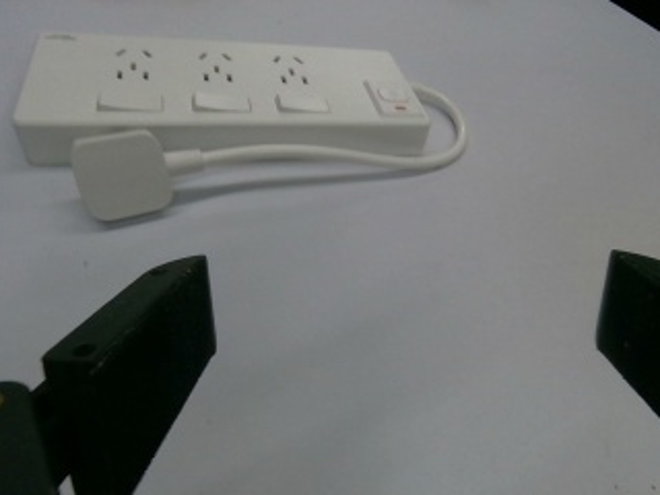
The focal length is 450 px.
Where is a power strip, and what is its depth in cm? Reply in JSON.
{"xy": [217, 95], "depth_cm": 23.9}
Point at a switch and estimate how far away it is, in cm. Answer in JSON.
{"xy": [126, 100], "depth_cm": 22.2}
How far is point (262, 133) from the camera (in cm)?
23.8
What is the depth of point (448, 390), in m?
0.184
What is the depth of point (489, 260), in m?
0.238
